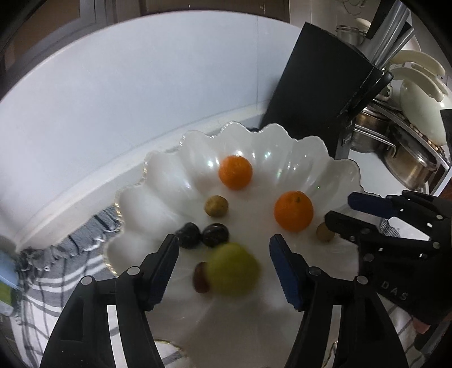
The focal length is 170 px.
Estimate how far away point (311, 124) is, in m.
0.215
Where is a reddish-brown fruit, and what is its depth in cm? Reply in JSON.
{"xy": [200, 279], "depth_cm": 15.0}
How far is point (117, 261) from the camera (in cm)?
11.8
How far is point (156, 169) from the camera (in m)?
0.195
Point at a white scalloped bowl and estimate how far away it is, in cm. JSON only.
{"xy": [325, 158], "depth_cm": 20.3}
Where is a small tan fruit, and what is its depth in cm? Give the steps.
Location: (216, 206)
Endpoints: (206, 201), (227, 212)
Size in pixels = √((227 − 206)² + (212 − 201)²) = 24 px
True size ≈ 2.8 cm
Depth = focal length × true size / size in pixels = 170 × 2.8 / 24 = 19.8 cm
